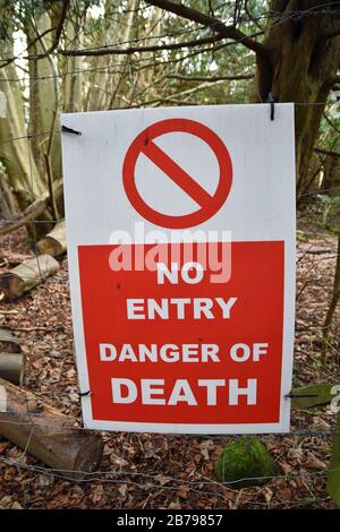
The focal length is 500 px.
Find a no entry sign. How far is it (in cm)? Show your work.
Position in the image: (183, 267)
Endpoints: (176, 109), (187, 430)
Size in pixels = √((187 − 176)² + (430 − 109)²) = 321 px
True size ≈ 66.1 cm
Distance = focal length × true size ÷ size in pixels = 500 × 66.1 ÷ 321 = 103.0 cm
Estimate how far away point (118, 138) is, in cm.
101.5
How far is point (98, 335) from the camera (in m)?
1.071
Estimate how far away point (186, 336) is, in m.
1.053
